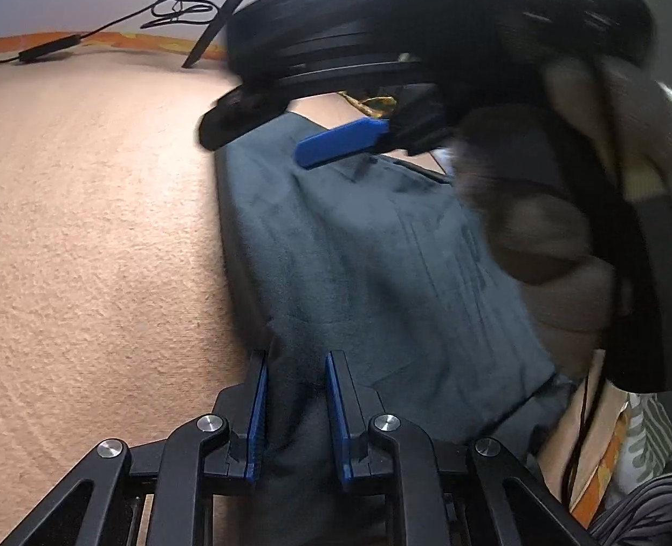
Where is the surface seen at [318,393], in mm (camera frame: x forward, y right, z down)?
(114, -6, 43)

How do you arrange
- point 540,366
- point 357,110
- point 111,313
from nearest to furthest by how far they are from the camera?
point 111,313 < point 540,366 < point 357,110

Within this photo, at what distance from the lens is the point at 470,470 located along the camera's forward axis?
0.209 ft

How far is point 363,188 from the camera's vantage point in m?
0.23

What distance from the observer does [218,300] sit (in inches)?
5.20

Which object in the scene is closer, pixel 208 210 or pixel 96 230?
pixel 96 230

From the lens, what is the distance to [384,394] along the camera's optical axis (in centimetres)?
13.4

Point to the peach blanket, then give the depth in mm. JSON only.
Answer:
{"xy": [35, 240], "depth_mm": 97}

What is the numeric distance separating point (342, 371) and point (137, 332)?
0.07 m

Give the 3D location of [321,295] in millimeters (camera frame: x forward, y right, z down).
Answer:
(144, -6, 10)

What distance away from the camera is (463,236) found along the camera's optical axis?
0.26 meters

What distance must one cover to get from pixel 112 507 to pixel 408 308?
0.526 feet

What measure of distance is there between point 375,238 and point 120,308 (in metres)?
0.14

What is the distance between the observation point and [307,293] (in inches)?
5.48

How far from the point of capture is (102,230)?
11.9cm

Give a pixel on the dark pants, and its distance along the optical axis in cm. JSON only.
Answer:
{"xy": [359, 261], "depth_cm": 17.3}

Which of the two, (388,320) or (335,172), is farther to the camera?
(335,172)

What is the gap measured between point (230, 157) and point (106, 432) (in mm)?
147

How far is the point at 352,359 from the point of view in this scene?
0.13 metres
